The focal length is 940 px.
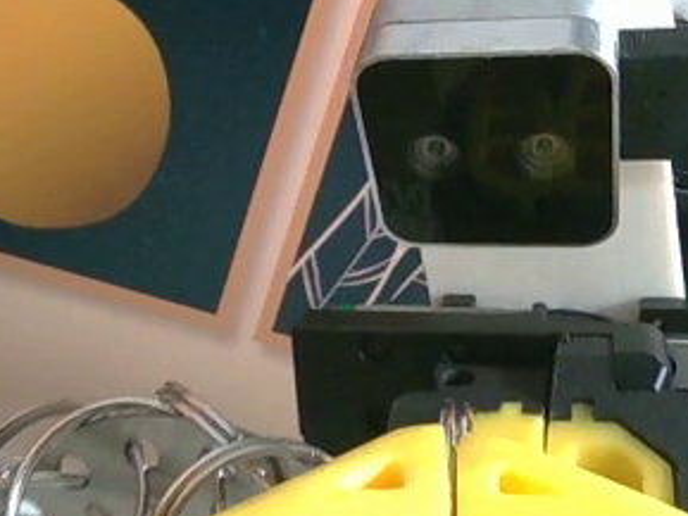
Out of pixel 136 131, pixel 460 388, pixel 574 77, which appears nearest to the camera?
pixel 574 77

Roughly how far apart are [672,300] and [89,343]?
59.5cm

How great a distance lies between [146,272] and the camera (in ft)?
2.307

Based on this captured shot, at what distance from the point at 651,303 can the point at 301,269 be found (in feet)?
1.720

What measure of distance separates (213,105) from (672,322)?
51.2 centimetres

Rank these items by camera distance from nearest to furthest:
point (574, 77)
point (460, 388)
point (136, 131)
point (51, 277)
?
1. point (574, 77)
2. point (460, 388)
3. point (136, 131)
4. point (51, 277)

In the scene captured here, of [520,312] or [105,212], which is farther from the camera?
[105,212]

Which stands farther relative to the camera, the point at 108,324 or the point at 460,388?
the point at 108,324

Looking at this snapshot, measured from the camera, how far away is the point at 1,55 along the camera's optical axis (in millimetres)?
646

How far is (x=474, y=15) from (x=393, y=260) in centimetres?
54.7

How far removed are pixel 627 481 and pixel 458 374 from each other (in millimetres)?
37

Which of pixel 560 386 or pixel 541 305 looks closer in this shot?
pixel 560 386

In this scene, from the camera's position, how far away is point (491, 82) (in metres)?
0.144

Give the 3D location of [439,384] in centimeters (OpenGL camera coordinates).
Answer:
(1.7, -2.2, -17.1)

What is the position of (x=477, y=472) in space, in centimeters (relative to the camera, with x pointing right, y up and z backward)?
(1.2, -1.8, -8.3)

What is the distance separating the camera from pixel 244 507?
3.12 inches

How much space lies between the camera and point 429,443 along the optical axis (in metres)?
0.089

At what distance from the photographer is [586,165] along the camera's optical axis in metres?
0.153

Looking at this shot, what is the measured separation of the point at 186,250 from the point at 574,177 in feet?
1.839

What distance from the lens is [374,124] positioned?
15.5cm

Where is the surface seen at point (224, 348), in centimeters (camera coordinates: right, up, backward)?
(-8.6, -6.5, -71.8)

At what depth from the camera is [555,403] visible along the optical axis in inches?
6.15

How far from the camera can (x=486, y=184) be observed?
160 millimetres
